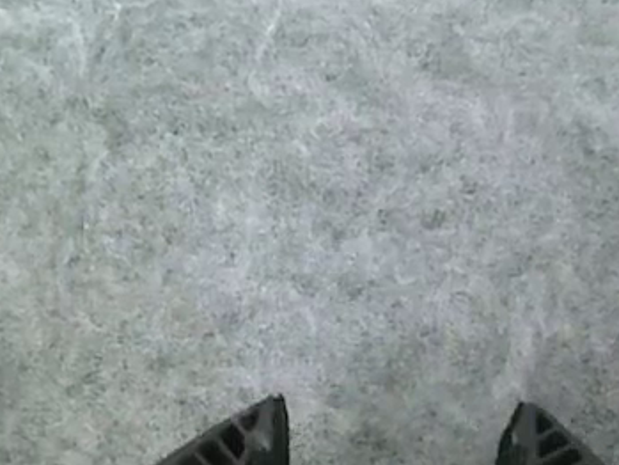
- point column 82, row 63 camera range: 0.203 meters
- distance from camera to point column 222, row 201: 0.186 meters
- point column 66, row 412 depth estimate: 0.167 meters
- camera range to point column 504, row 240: 0.177 meters
